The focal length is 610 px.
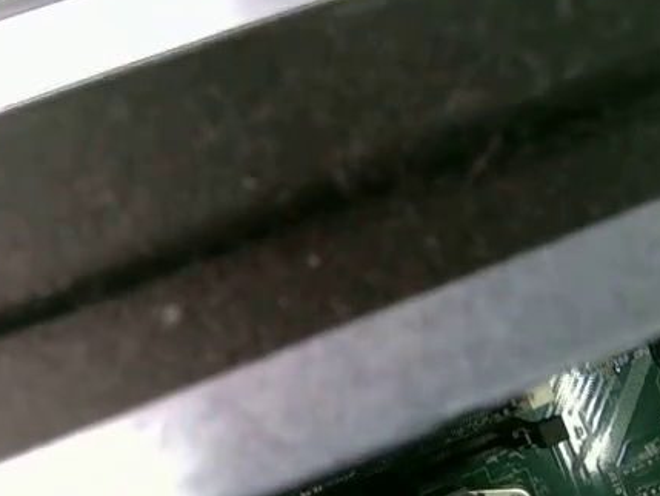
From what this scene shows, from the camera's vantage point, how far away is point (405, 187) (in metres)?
0.026

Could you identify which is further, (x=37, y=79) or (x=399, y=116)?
(x=37, y=79)

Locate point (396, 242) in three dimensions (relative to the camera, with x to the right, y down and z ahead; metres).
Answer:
(0.003, 0.000, 0.026)

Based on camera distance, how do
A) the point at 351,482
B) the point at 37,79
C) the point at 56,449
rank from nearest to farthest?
the point at 56,449 < the point at 351,482 < the point at 37,79

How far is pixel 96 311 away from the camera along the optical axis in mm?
25

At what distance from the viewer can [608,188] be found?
26mm

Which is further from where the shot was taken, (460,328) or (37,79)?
(37,79)

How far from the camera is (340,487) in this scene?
0.167 m

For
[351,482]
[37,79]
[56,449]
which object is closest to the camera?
[56,449]

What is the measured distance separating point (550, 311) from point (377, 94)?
0.038 feet

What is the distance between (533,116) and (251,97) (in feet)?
0.039

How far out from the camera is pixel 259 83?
0.025m

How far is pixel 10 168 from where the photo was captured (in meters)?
0.025

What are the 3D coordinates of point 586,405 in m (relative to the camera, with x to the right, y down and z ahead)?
(0.073, 0.045, 0.170)

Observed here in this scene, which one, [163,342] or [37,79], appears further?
[37,79]

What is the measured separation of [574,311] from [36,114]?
0.078 ft

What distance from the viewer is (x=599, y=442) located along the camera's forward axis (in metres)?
0.168

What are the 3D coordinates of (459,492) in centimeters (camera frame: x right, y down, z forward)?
(3.5, 6.6, 16.4)

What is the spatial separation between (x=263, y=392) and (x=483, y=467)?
158 mm

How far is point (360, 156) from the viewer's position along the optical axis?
0.083ft

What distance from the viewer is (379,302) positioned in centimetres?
2.5
